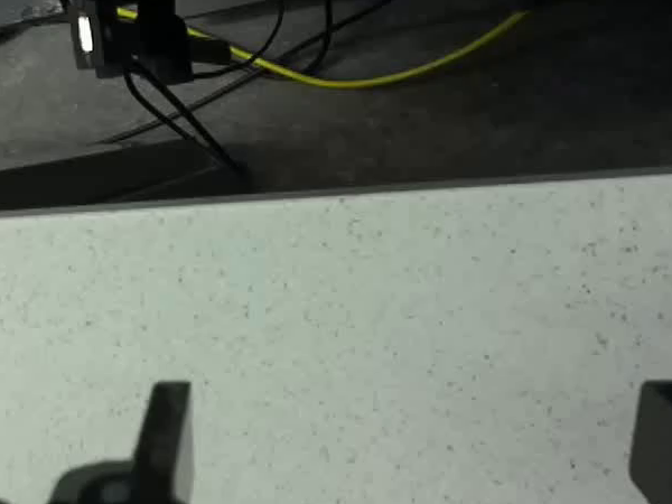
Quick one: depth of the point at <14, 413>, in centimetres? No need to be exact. Maybe 37 centimetres.
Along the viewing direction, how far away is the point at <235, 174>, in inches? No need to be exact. About 47 inches.
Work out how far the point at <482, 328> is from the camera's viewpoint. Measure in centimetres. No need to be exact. 33 centimetres, roughly.
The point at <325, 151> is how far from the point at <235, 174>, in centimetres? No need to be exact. roughly 14 centimetres
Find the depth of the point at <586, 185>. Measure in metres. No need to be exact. It's about 0.31 metres away.
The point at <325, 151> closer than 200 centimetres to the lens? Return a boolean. True
